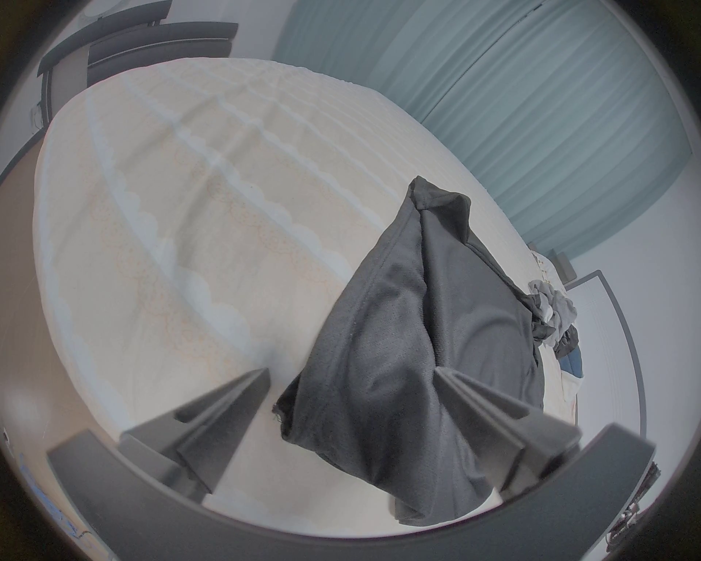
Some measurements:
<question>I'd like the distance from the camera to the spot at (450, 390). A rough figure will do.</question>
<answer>8cm</answer>
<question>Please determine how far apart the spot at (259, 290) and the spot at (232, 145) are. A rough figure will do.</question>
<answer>14cm</answer>
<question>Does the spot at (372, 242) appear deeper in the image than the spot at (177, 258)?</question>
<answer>yes</answer>
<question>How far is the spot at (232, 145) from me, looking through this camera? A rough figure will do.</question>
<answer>13cm</answer>
